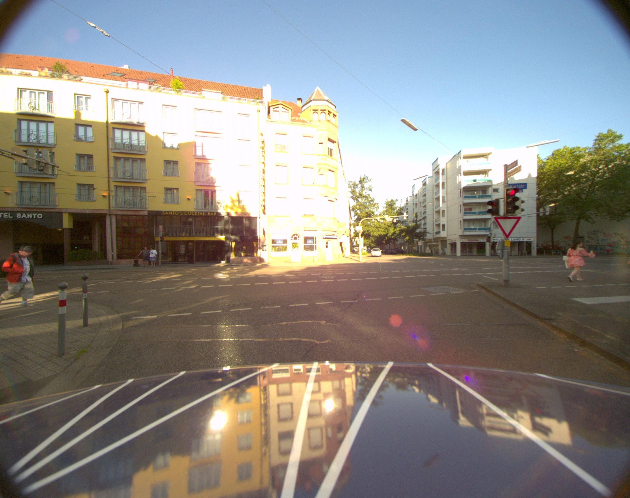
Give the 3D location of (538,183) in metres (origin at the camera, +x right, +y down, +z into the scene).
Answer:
(40.95, -12.48, 40.82)

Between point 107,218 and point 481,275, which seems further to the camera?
point 107,218

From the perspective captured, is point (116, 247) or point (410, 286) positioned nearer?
point (410, 286)

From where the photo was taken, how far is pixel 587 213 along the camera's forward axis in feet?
137

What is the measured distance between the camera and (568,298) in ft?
21.7

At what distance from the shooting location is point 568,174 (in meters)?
36.0

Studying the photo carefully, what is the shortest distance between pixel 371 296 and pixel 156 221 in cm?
2352

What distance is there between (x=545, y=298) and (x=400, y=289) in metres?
3.84

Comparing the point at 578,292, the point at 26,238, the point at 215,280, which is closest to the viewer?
the point at 578,292

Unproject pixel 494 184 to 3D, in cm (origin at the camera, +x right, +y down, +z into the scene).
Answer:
(3078, -1151, 3825)

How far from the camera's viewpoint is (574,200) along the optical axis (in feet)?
115

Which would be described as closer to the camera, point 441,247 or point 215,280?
point 215,280

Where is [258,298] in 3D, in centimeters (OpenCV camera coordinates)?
(-188, 152, 721)

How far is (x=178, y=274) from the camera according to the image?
45.7 feet

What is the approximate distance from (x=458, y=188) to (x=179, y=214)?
43075 millimetres

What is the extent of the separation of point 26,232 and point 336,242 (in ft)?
107

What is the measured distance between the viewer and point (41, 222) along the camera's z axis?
19.8 metres

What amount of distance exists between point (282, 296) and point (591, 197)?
5219 cm

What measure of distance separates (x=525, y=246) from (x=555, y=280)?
47026 mm

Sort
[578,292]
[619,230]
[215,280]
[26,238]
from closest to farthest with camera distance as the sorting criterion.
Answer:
[578,292], [215,280], [26,238], [619,230]

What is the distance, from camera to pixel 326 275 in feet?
42.0

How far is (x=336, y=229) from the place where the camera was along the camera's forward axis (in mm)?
26763

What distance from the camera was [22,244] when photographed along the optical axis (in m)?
22.3
